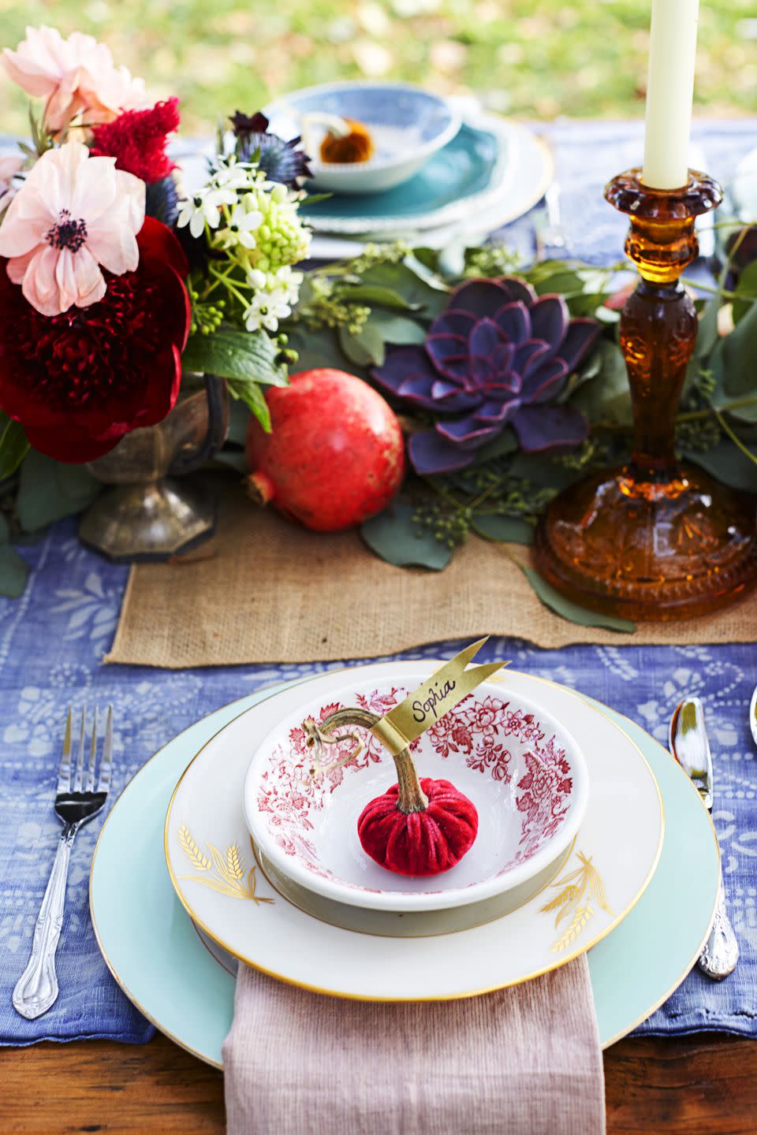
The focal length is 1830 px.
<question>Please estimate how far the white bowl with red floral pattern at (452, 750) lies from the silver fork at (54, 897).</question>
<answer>22.2 centimetres</answer>
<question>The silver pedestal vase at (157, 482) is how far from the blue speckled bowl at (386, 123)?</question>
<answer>47.4 centimetres</answer>
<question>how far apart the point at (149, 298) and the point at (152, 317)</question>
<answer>1.1 centimetres</answer>
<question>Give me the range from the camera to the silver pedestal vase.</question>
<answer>127.3 centimetres</answer>
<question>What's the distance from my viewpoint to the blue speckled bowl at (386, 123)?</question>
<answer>157.8 centimetres</answer>
